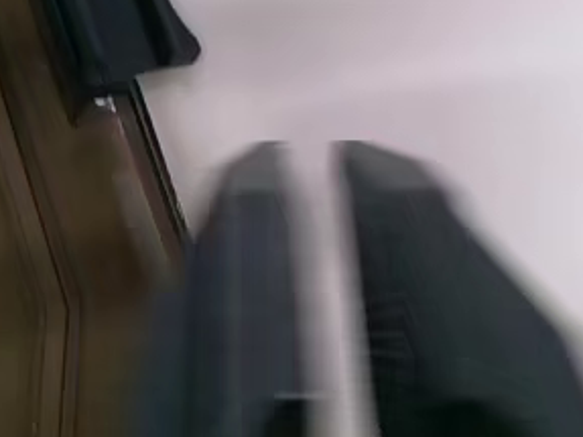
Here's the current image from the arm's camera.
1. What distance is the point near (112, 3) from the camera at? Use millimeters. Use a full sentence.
The point near (112, 3) is at a depth of 156 mm.
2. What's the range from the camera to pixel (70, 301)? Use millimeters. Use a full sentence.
The depth of pixel (70, 301) is 139 mm.
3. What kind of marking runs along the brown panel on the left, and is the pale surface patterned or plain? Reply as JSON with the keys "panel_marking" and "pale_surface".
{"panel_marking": "lines", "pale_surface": "plain"}
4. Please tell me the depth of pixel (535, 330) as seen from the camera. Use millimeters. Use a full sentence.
The z-distance from the camera to pixel (535, 330) is 71 mm.
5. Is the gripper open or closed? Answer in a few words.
Slightly open
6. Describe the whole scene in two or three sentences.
Two dark, blurry gripper fingers reach up from the bottom of the view in front of a plain, pale surface. A brown panel with lines along it runs down the left side. A black object sits at the top left, next to the panel's edge.
